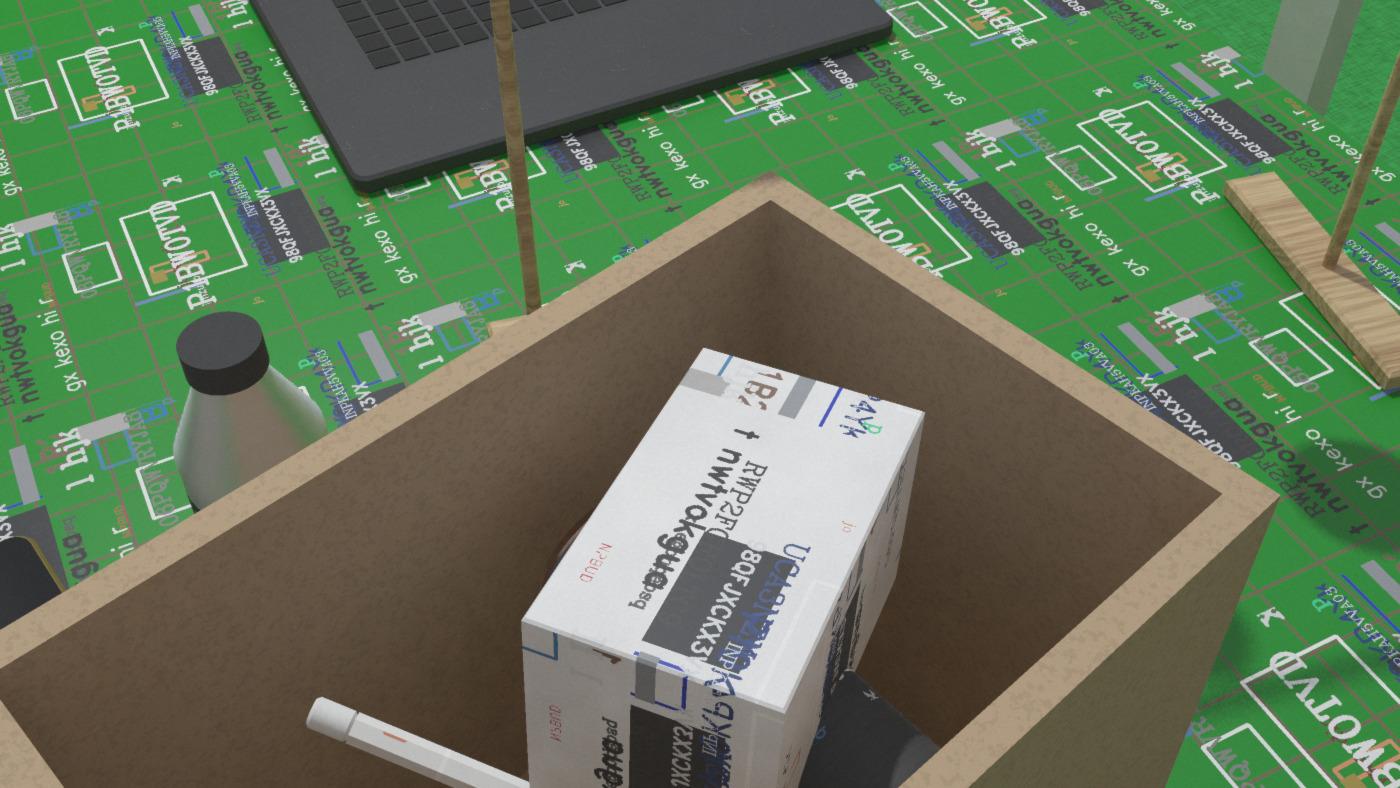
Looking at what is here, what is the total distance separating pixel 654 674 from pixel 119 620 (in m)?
0.146

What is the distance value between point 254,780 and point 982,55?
0.660 metres

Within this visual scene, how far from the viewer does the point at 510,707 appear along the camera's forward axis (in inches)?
23.01

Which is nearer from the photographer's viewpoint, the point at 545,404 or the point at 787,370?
the point at 545,404

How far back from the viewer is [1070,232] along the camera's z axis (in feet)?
2.796

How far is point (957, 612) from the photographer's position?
567mm

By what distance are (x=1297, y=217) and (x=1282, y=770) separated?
0.340 meters

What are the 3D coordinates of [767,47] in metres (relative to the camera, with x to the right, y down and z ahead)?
(0.041, -0.212, 0.958)

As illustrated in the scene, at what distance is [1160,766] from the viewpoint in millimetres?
519

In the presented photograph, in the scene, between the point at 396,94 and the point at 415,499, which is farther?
the point at 396,94

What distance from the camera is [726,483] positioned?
43.8 centimetres

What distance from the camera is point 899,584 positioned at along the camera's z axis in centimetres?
58.7

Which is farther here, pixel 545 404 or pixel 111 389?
pixel 111 389

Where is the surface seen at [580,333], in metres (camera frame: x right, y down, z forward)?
(-0.037, -0.019, 0.491)

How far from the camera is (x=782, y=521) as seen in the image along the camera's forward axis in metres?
0.428

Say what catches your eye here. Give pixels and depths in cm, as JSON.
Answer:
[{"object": "box", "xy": [720, 585], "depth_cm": 40.9}]

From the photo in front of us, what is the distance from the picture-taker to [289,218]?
0.865m

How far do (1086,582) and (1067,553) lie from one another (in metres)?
0.011
